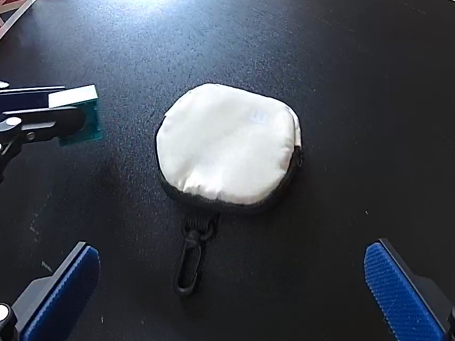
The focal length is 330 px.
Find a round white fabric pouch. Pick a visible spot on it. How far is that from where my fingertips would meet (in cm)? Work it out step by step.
Where the fingertips would meet: at (232, 245), depth ≈ 12.9 cm
Round white fabric pouch: at (228, 147), depth ≈ 18.0 cm
Ahead = object depth - fingertip depth = 18.0 - 12.9 = 5.1 cm
Right of the fingertips ≈ -0.1 cm
Down from the fingertips ≈ -4.1 cm
Straight-line distance = √(ahead² + right² + down²) = √(5.1² + (-0.1)² + (-4.1)²) = 6.5 cm
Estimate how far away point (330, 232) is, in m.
0.17
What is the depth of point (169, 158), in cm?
18.2
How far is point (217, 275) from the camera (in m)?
0.16
